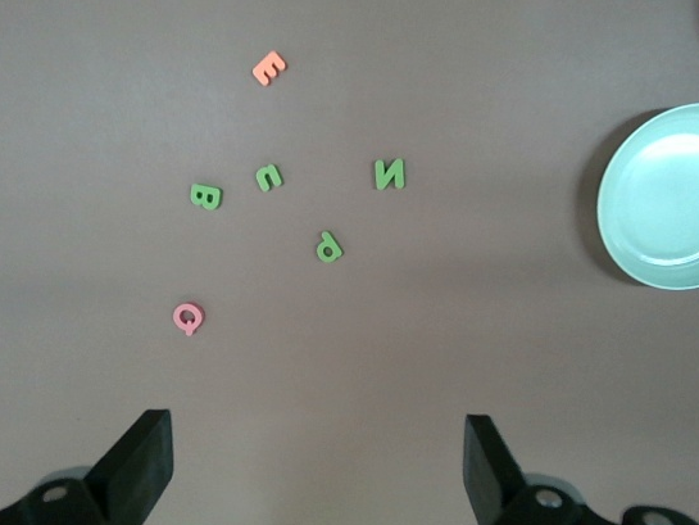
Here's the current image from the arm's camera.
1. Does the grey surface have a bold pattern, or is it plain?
Plain, with no bold pattern.
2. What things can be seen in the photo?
Several small coloured letters, a pale turquoise dish and two dark gripper fingers are in view on a grey surface.
3. How much larger is the depth of the point at (541, 439) than that of the point at (616, 22)?
approx. 11 centimetres
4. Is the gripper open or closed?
It is open.
5. Under 30 centimetres from the camera, the pale green plate at (682, 198)? Return a boolean.
false
6. Order the point at (675, 198) and the point at (131, 512) by distance to the camera: which is closest?
the point at (131, 512)
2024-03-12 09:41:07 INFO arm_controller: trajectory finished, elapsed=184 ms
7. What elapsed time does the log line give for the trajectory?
The log line gives an elapsed time of 184 ms.
